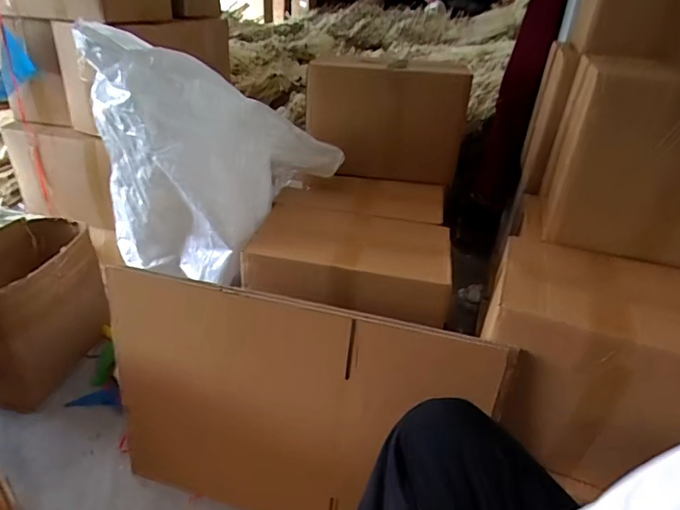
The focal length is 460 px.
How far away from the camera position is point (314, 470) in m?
0.836

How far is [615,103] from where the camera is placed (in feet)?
2.137

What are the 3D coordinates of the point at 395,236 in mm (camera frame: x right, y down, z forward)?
(99, -34, 850)

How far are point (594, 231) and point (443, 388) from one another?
0.328m

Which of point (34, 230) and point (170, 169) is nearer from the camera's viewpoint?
point (170, 169)

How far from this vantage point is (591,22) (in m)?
0.821

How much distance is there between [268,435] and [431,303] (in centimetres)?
37.6

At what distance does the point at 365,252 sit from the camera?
807 mm

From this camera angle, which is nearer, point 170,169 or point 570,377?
point 570,377

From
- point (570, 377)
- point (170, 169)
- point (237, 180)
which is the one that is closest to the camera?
point (570, 377)

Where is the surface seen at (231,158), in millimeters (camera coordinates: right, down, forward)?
(-193, -170, 806)

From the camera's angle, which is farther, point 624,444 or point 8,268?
point 8,268

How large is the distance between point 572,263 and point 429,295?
21.7cm

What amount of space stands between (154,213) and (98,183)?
413 mm

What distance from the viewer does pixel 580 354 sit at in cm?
59.8

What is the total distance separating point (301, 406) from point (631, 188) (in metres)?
0.605

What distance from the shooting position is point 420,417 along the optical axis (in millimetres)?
557

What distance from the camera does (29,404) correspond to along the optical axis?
997 mm

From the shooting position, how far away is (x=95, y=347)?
3.763 feet

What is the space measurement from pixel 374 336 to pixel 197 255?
0.369 metres

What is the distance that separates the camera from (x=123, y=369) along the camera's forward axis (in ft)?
2.567

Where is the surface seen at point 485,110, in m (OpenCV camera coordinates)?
(0.473, -0.472, 1.555)

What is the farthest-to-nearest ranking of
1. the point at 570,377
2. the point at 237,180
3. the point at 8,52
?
the point at 8,52, the point at 237,180, the point at 570,377
